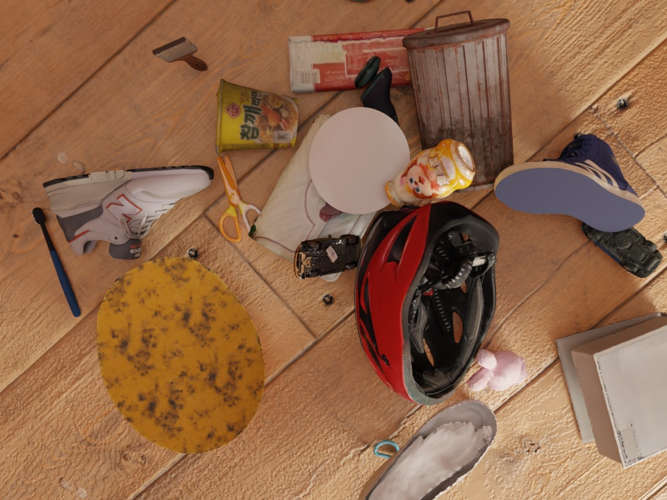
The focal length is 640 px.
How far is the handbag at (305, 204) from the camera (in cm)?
87.4
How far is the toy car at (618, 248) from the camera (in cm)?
90.4
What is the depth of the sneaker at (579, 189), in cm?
83.6
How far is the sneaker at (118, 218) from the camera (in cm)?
88.7
